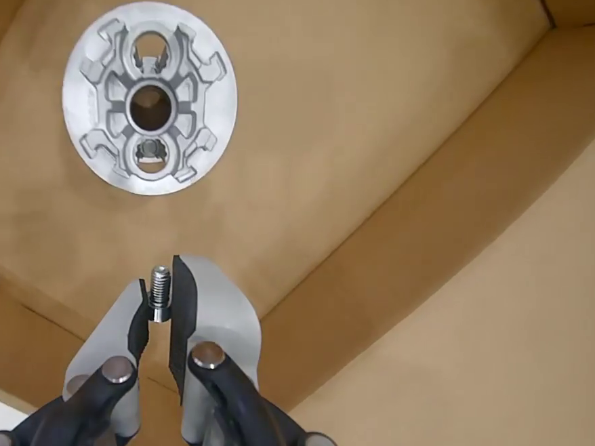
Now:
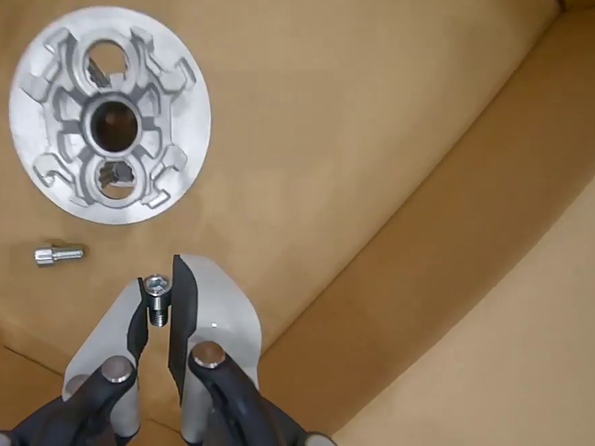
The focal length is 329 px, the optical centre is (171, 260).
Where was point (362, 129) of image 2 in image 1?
[364, 122]
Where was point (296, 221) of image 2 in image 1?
[298, 203]
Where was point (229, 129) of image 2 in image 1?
[246, 113]
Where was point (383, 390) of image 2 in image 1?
[366, 352]
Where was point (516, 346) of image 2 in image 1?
[482, 318]
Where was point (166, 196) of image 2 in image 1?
[193, 172]
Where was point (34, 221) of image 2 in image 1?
[59, 188]
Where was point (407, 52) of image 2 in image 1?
[410, 55]
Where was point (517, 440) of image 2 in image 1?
[478, 400]
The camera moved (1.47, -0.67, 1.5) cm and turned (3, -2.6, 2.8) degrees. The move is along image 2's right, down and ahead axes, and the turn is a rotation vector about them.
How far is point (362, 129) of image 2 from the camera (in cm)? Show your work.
Match in image 1: (364, 122)
Lens distortion: too large to triangulate
Depth ~ 14.9 cm
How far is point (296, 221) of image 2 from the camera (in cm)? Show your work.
Match in image 1: (298, 203)
Lens distortion: small
Without the rotation = (298, 203) rotated by (-3, 2.6, -2.8) degrees = (312, 213)
Shift in x = 312 - 296 = 16 px
Pixels from centre = 312 - 171 = 141 px
Depth = (focal length * move right - pixels from centre * move ahead) / shift = (329 * 1.47 - 141 * 1.5) / 16 = (483.63 - 211.5) / 16 = 272.13 / 16 = 17.0 cm
